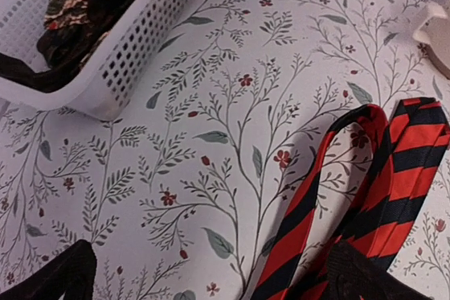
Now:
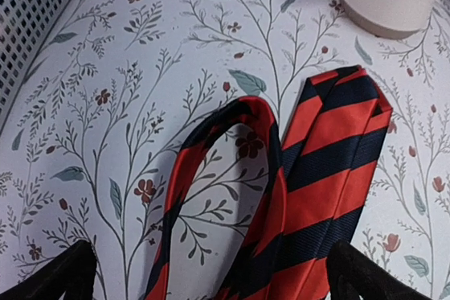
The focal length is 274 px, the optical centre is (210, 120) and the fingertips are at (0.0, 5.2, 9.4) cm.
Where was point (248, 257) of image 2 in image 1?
[356, 215]
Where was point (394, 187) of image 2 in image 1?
[446, 188]
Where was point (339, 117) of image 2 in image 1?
[419, 131]
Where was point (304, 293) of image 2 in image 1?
[387, 247]
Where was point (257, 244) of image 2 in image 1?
[362, 207]
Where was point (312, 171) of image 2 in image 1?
[400, 164]
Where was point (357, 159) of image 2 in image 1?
[427, 162]
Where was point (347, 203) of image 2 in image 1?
[418, 190]
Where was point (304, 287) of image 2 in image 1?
[387, 242]
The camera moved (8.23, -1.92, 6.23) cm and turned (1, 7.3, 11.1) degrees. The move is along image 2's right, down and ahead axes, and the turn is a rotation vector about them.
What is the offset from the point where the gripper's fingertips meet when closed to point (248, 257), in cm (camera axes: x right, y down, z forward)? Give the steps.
Same point in image 1: (356, 215)
Lens distortion: too large to triangulate
Depth by eye ~ 13.7 cm
Right of the camera ~ 2.1 cm
Down from the camera ~ 7.5 cm
Offset = (right, down, depth) - fingertips = (2.1, 7.5, 13.7) - (0.0, 5.2, 9.4) = (2.1, 2.3, 4.3) cm
Between the fingers? no
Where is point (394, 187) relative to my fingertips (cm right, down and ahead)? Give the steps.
Same point in image 1: (446, 188)
Lens distortion: too large to triangulate
Depth by eye ~ 14.9 cm
Right of the camera ~ 12.1 cm
Down from the camera ~ 4.4 cm
Offset = (right, down, depth) - fingertips = (12.1, 4.4, 14.9) - (0.0, 5.2, 9.4) = (12.1, -0.8, 5.5) cm
Between the fingers? no
